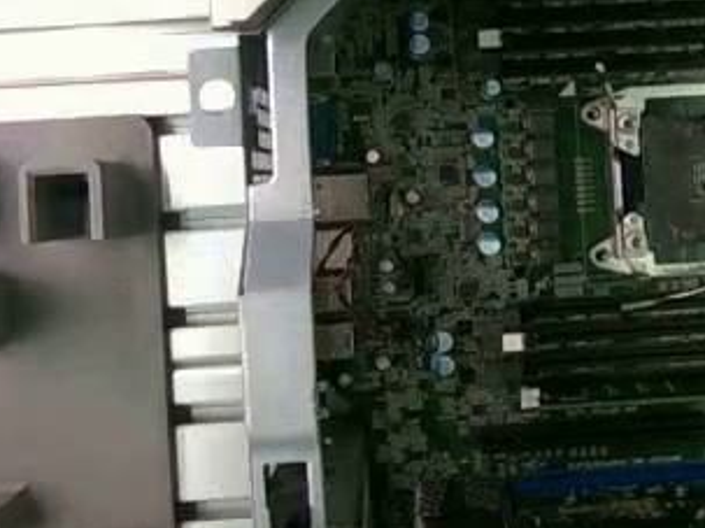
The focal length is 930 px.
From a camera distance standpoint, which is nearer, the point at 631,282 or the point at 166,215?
the point at 631,282

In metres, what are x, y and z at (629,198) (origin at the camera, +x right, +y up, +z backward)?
(0.109, 0.026, -0.357)

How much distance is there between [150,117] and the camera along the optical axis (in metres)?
0.383

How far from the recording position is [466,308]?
0.365 m

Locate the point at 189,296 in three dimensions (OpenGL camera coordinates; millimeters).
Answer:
(-66, -13, -387)

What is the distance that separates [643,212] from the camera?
0.356 m

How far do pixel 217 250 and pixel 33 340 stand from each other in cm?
8.2

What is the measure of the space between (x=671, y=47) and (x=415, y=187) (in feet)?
0.379

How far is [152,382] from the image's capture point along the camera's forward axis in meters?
0.386

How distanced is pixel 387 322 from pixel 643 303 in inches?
3.97

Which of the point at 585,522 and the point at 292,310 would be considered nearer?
the point at 292,310

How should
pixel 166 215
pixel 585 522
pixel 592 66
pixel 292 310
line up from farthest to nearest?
1. pixel 166 215
2. pixel 592 66
3. pixel 585 522
4. pixel 292 310

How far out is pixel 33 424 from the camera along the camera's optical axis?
389mm

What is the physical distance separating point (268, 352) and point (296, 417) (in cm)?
1.6

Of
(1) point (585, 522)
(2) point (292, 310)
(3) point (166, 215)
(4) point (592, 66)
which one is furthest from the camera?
(3) point (166, 215)

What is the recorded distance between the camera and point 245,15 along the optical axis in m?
0.213

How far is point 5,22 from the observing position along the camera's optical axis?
0.380 m

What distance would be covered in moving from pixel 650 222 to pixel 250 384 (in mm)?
203

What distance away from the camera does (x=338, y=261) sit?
1.105 feet

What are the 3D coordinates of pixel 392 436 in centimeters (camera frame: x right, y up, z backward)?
(1.6, -6.7, -37.1)

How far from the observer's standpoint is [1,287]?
382mm

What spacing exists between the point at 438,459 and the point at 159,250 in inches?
5.50
